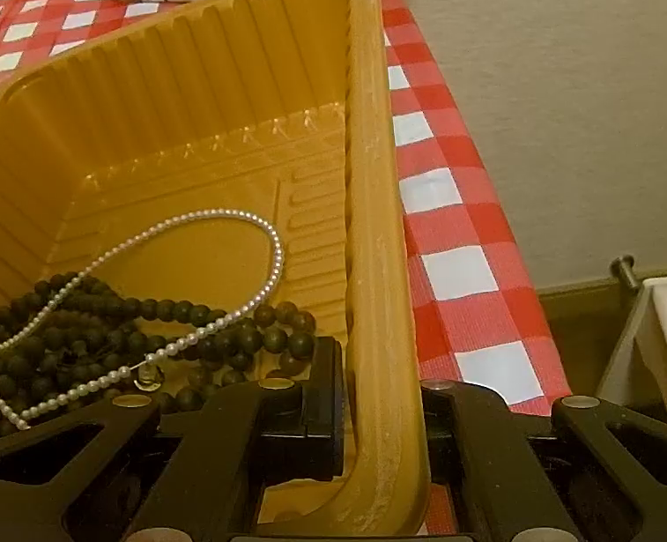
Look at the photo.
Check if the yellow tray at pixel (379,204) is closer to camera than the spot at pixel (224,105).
yes
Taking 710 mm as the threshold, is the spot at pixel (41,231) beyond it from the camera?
no
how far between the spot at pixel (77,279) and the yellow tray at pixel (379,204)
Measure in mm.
176 mm
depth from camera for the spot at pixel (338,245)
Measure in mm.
243 mm
